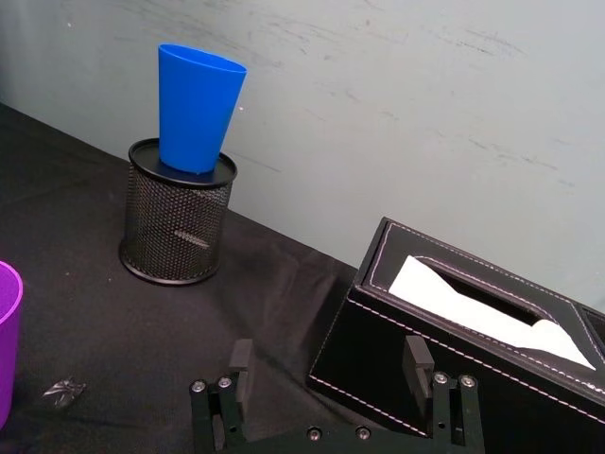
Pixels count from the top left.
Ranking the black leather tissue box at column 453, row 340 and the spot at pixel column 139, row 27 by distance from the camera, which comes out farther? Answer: spot at pixel column 139, row 27
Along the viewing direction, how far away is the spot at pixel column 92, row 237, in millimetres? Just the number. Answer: 331
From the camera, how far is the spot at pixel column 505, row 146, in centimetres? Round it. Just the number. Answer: 61
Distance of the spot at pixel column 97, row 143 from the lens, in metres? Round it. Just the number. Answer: 0.86
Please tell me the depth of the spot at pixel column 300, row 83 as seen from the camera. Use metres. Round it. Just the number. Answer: 0.67
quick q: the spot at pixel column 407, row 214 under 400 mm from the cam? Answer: no
